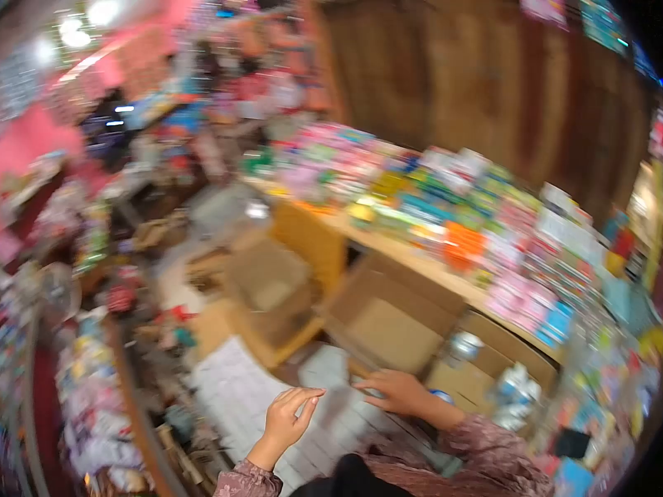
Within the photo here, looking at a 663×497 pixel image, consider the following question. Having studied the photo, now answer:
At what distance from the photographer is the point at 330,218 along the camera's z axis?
945 mm

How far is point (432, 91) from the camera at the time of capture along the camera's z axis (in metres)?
2.151

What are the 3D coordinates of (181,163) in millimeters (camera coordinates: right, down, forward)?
(-1144, -663, 1637)

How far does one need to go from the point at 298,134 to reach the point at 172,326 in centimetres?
154.7

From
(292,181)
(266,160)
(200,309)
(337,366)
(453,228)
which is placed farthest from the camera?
(200,309)

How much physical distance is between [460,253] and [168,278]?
7.439 feet

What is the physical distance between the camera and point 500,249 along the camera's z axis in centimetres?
67.0

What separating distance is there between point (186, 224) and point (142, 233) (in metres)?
0.535

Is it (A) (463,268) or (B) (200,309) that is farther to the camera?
(B) (200,309)

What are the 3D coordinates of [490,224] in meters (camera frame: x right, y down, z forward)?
(0.539, -0.080, 0.734)

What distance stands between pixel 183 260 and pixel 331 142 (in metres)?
1.671

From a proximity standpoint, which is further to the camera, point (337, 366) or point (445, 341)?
point (337, 366)

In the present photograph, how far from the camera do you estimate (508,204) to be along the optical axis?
76.0 cm

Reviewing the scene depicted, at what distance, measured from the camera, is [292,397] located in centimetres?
35.1

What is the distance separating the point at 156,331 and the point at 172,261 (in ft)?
2.725

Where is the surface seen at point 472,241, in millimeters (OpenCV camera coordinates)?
(441, -22, 703)

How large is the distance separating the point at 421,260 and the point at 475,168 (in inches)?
17.64

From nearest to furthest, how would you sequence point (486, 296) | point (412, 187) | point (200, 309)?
1. point (486, 296)
2. point (412, 187)
3. point (200, 309)

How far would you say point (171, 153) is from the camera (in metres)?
1.539

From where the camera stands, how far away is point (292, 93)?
120.8 cm

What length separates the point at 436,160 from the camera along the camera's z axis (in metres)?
0.901

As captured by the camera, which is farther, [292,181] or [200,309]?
[200,309]

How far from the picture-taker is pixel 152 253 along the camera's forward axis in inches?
80.35
